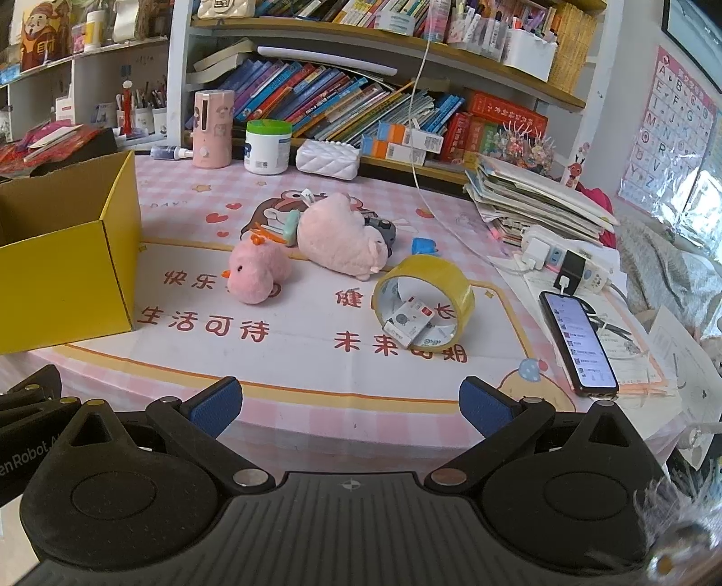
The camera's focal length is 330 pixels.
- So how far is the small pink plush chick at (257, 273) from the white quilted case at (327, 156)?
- 15.3 in
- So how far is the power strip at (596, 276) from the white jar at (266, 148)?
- 24.5 in
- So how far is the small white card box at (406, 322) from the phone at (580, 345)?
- 8.9 in
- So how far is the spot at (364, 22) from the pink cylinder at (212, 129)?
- 15.6 in
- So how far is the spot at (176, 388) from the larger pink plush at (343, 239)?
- 8.8 in
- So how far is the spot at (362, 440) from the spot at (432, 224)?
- 16.5 in
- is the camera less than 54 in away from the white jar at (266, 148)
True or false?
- true
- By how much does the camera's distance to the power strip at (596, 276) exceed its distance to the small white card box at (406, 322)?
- 5.1 in
